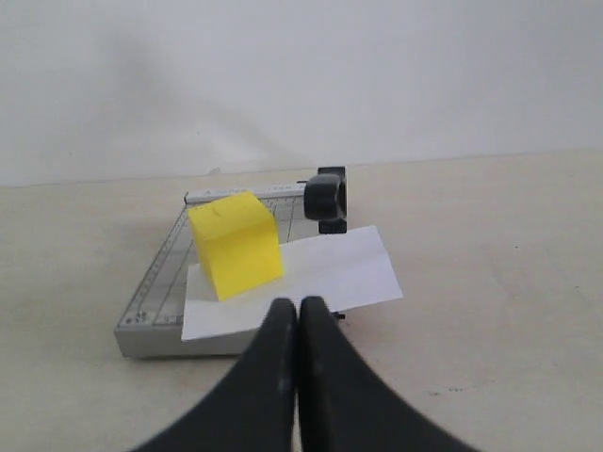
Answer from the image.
how far away is the surface at (361, 177) from the surface at (117, 215)
No need to be exact. Spell it out. Answer: thirty-four centimetres
How far is the surface at (238, 329) to the surface at (27, 306)? No need to be exact. Spell it out. Answer: twenty-seven centimetres
What depth does the camera see the surface at (361, 177) at? No need to be exact. Spell it out. Answer: sixty-five centimetres
I wonder if the surface at (57, 413) is further away from the camera than the surface at (117, 215). Write 1 for yes and 0 for no. Answer: 0
How much depth separates the surface at (27, 306) from the surface at (465, 131)? No need to be exact. Spell it out. Answer: sixteen centimetres
Quick one: depth of the surface at (238, 329)? No need to be exact. Spell it out. Answer: thirty-six centimetres
How far from the camera would you say the surface at (60, 379) is? No need to be exact. Spell it out. Answer: thirty-nine centimetres
How far is the surface at (60, 379) from the surface at (57, 413)? No need to be exact. Spell it out. Answer: four centimetres
